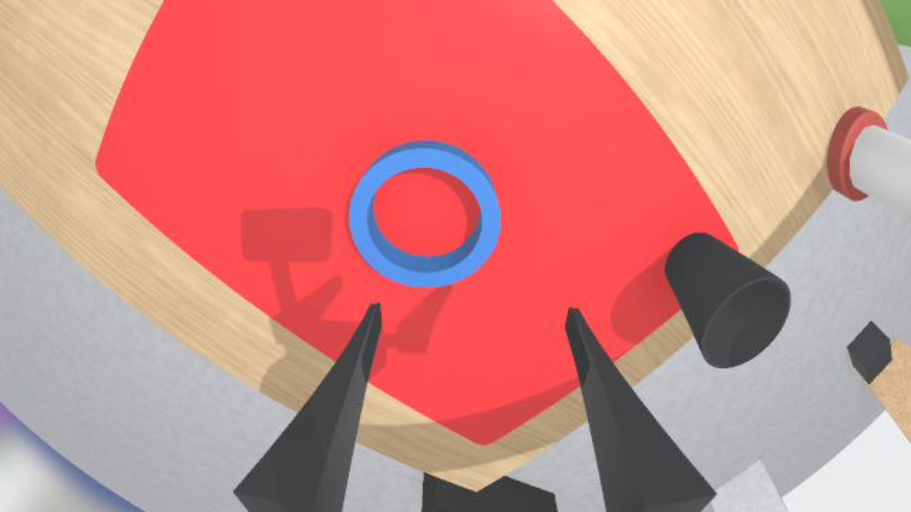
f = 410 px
How far apart sideways are the gripper tips and point (205, 282), and in what direction? Use m. Round it. Tell me briefly.
Answer: Something like 0.23m to the left.
Please report the distance between the fingertips and the cup. Use m. Round it. Answer in a sentence.
Answer: The fingertips are 0.18m from the cup.
How far is the roll of tape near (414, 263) displaced sideways from the gripper fingers? Use m. Round it. Tell me briefly.
Answer: Something like 0.04m to the left.
To center point (474, 66) on the gripper's axis, what sideways and vertical motion is required? Use m. Round it. Tell me briefly.
Answer: 0.00m to the right and 0.09m up, roughly.
